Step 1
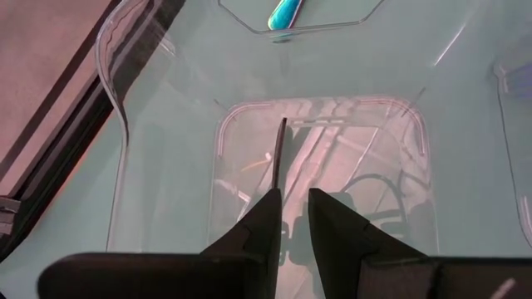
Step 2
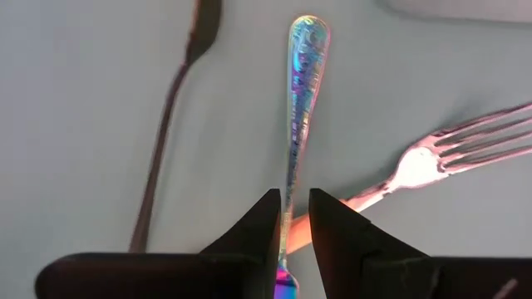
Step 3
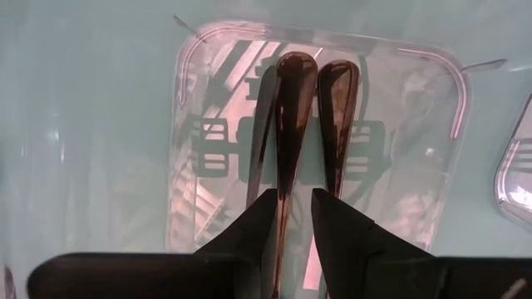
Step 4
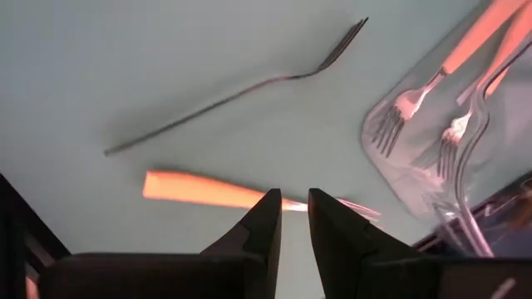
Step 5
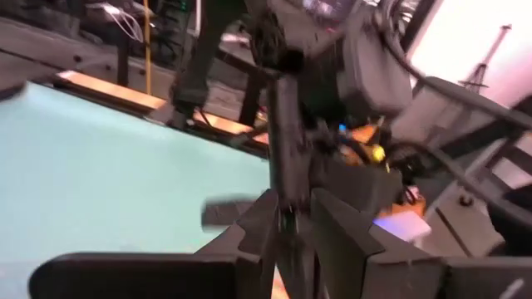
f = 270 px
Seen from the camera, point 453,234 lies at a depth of 218.8 centimetres.
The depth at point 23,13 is 311.4 centimetres.
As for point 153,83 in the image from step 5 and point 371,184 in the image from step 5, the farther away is point 153,83 in the image from step 5.
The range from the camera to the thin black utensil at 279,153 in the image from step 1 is 19.0 centimetres.
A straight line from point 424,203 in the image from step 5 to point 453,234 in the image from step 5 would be 160.8 centimetres long.
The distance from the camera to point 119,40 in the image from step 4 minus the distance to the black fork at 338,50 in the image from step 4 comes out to -4.0 centimetres.
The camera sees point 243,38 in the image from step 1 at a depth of 21.8 centimetres.
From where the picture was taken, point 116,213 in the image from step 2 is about 14.7 centimetres away.
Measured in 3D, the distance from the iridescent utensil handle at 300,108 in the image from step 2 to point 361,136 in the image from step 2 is 3.2 centimetres.
